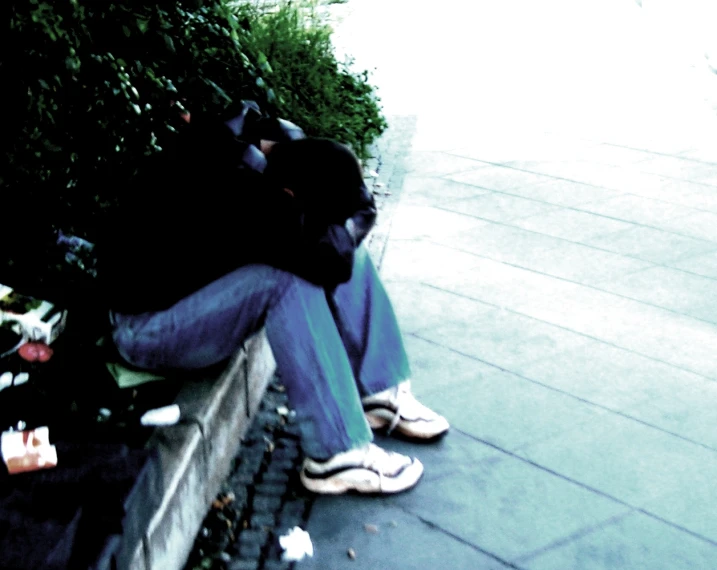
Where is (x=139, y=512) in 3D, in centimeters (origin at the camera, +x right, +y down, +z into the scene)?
(-54, 56, 208)

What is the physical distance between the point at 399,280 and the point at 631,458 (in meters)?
1.56

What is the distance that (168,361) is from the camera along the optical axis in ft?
8.80

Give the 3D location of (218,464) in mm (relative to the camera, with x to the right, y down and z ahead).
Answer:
(-459, 589, 2789)

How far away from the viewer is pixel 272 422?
3189 mm

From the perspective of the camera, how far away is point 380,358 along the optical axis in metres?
3.02

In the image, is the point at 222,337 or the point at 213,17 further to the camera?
the point at 213,17

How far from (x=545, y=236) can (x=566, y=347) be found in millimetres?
1166

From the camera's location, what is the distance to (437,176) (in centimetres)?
554

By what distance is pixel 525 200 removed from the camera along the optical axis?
5.23 meters

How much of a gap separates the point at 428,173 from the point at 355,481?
313 cm

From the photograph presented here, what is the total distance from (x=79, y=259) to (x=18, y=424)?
0.92 m

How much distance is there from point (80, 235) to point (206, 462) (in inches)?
47.0

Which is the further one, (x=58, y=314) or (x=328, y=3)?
(x=328, y=3)

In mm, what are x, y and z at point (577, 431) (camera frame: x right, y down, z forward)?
(833, 557, 3232)

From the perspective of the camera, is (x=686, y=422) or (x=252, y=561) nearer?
(x=252, y=561)

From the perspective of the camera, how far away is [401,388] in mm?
3125

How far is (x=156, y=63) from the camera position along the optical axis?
3.25 meters

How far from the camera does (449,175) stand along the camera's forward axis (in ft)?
18.2

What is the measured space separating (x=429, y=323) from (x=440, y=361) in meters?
0.32

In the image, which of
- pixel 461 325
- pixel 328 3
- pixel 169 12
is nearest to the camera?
pixel 169 12

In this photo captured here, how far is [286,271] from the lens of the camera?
2582 mm

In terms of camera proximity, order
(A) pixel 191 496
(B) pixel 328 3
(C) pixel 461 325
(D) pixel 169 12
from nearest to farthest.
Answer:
(A) pixel 191 496
(D) pixel 169 12
(C) pixel 461 325
(B) pixel 328 3
